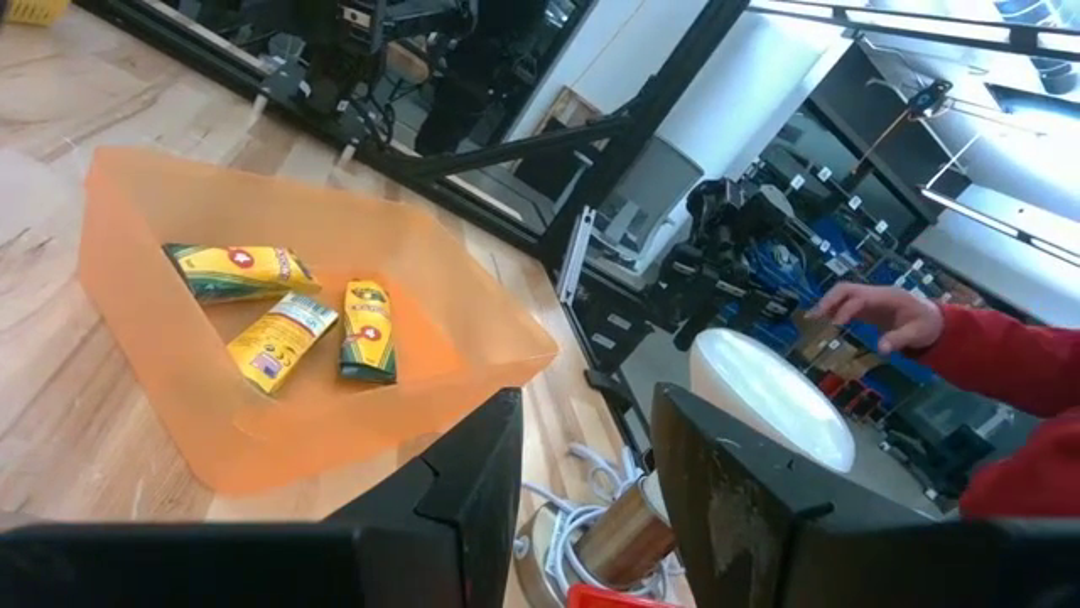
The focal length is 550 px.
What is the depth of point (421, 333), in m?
0.449
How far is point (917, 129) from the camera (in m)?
4.379
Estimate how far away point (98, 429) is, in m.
0.232
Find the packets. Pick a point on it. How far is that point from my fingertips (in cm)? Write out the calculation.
Where the fingertips would meet: pixel (594, 405), depth ≈ 11.0 cm
Packets: pixel (297, 313), depth ≈ 34.0 cm
Forward = object depth - fingertip depth = 34.0 - 11.0 = 23.0 cm
Right of the fingertips ≈ -16.3 cm
Down from the fingertips ≈ -1.7 cm
Distance = sqrt(forward^2 + right^2 + down^2) = sqrt(23.0^2 + (-16.3)^2 + (-1.7)^2) = 28.2 cm
